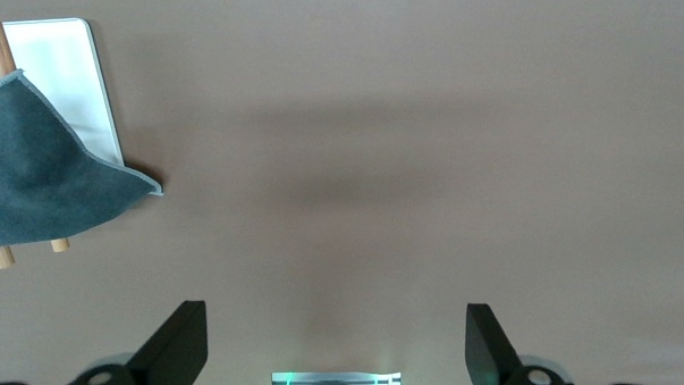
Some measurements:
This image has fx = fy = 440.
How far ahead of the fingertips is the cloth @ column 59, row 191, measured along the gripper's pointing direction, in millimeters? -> 288 mm.
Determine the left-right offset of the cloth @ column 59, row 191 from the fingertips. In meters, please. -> 0.309 m to the left.
